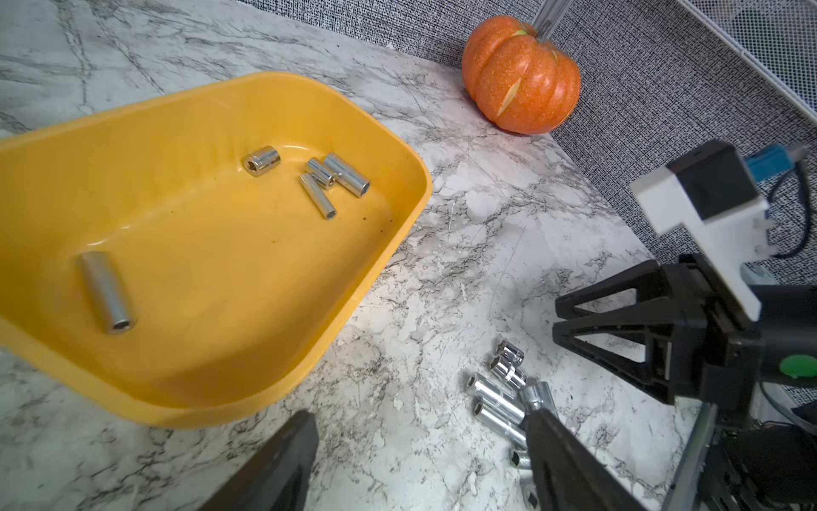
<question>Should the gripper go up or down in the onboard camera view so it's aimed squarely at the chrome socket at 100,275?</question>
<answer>Up.</answer>
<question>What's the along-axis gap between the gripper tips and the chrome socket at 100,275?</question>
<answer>7.0 centimeters.</answer>
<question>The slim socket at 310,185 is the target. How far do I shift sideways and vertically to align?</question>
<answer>Left 9.0 centimeters and up 3.0 centimeters.</answer>
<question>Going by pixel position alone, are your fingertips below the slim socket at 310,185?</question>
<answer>Yes.</answer>
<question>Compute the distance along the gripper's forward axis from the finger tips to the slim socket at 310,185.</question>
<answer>18.2 centimeters.</answer>
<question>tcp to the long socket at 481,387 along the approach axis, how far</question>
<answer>8.7 centimeters.</answer>
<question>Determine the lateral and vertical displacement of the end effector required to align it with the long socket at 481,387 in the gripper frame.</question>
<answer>Right 4.8 centimeters and down 8.8 centimeters.</answer>
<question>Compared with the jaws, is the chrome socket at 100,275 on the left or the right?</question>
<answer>Left.</answer>
